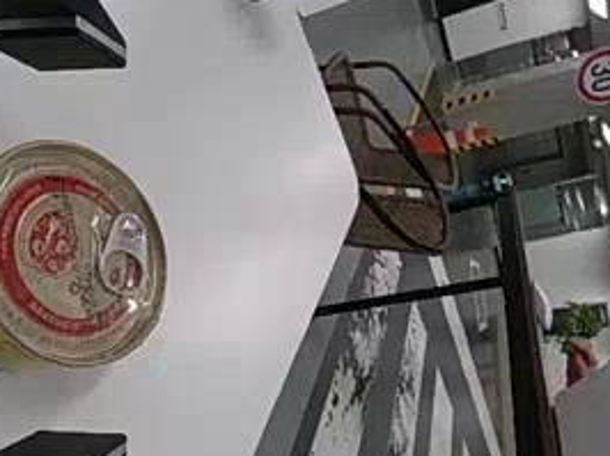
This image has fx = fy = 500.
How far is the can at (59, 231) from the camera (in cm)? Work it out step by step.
True size ≈ 7.3 cm
Edges: (59, 143), (59, 363)
Size in the image = 363 - 143 = 220 px
Depth = focal length · true size / size in the image = 500 · 7.3 / 220 = 16.6 cm
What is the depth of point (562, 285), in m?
9.436
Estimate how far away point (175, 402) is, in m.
0.235
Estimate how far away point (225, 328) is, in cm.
28.3
